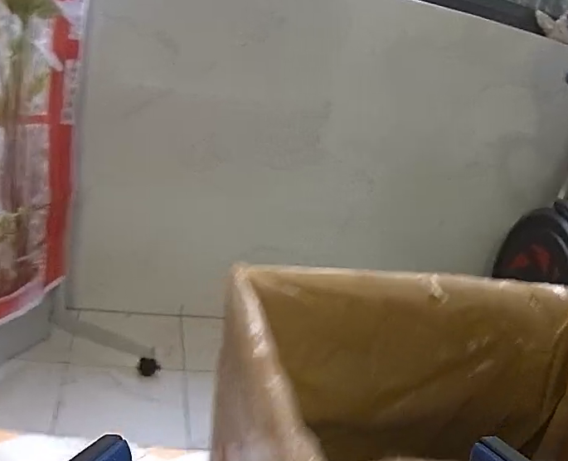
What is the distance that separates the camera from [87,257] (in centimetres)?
166.4

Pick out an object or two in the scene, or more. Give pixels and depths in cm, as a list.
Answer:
- cardboard box (476,402): 43.0 cm

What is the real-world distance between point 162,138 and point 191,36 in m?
0.28

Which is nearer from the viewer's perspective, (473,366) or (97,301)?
(473,366)

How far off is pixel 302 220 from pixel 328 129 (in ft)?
0.88

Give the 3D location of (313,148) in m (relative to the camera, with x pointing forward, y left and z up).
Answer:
(1.669, -0.080, 0.224)

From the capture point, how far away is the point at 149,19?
149.2 centimetres

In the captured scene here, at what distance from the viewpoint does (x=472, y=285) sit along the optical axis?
42.0cm

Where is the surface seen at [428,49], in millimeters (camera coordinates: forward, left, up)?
(1615, -388, 502)

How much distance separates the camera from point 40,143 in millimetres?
1241

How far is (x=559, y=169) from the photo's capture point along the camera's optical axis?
1.78m

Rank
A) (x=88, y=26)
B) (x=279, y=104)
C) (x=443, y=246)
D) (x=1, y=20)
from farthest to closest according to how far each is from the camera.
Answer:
(x=443, y=246)
(x=279, y=104)
(x=88, y=26)
(x=1, y=20)

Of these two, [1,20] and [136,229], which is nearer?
[1,20]

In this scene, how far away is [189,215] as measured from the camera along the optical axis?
1679 mm

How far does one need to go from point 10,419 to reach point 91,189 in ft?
2.17

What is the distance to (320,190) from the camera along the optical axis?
5.627ft

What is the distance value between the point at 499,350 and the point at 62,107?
1.14 metres

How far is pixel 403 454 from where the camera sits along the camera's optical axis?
432mm
